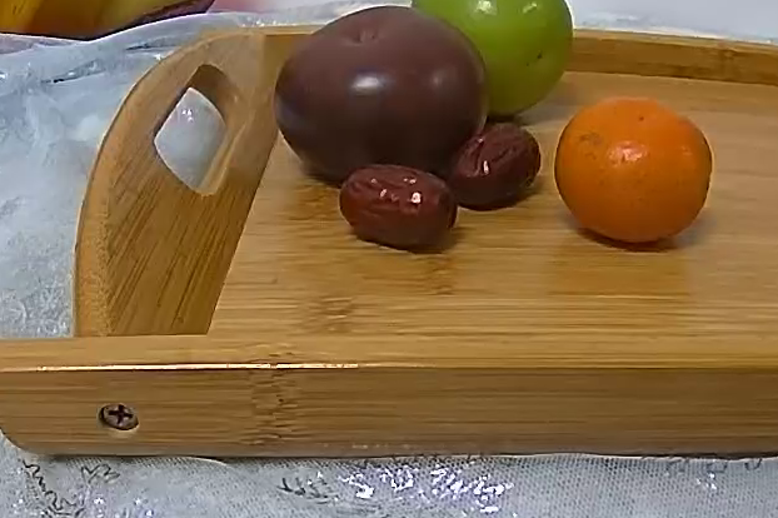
### Going left to right through the image, is the mandarin near <634, 172> the first of the green apple and the mandarin near <634, 172> you would count?
No

### With a barrier placed midway between the green apple and the mandarin near <634, 172>, which side of it in the image, left or right, would the arm reach to grab the mandarin near <634, 172>?
Right

### If you pull the wooden tray near <688, 391> toward the centre of the photo, on which side of it are you, left or right?
Left

### If this photo were printed across a two-page spread, which page would the wooden tray near <688, 391> be on, left or right?
Right

